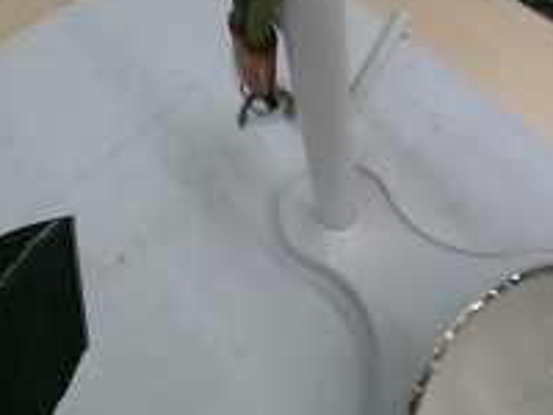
the white stand seen at column 319, row 73 depth from viewpoint (cm):
19.5
the surface at column 476, row 405 depth (from camera) (cm):
23.3
deeper object, the surface at column 4, row 391 vs the surface at column 449, row 388:
surface at column 449, row 388
depth reading for the surface at column 441, row 380 (cm):
19.9
real distance the surface at column 4, row 391 to the white stand seen at column 319, row 73 (cm):
14.7
camera proximity the surface at column 432, row 178 vs the surface at column 29, row 405:
surface at column 29, row 405
depth to the surface at column 203, row 236 (cm):
32.2
